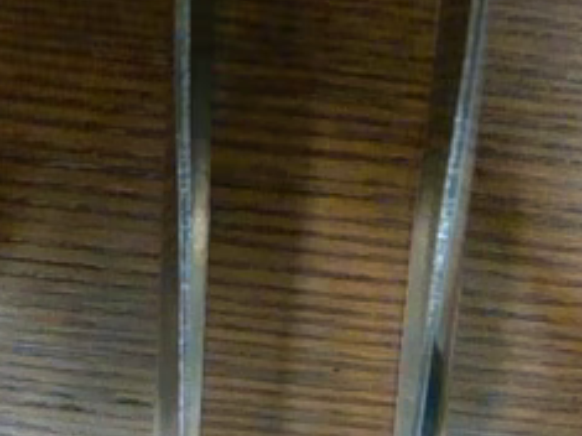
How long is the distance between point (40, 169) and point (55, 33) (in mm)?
14

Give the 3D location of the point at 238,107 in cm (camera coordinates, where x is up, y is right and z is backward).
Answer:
(1.1, -0.5, -7.7)

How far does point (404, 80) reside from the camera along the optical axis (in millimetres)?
76

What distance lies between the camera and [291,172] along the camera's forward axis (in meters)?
0.080

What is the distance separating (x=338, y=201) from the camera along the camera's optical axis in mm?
82

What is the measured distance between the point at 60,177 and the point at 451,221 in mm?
40

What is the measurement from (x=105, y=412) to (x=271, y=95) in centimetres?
4.3

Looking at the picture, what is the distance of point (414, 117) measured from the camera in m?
0.078

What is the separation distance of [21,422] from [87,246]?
26 millimetres

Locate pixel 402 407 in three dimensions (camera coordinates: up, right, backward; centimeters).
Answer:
(-2.2, 1.3, -9.3)

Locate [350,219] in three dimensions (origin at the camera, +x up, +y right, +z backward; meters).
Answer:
(0.000, 0.006, -0.082)

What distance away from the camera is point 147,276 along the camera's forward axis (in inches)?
3.35

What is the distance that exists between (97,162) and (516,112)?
41 mm

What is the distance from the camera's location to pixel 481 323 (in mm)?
88

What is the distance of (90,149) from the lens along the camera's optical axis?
79mm

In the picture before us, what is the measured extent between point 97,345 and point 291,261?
2.4cm

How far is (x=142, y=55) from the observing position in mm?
75

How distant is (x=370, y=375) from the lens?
0.299 ft
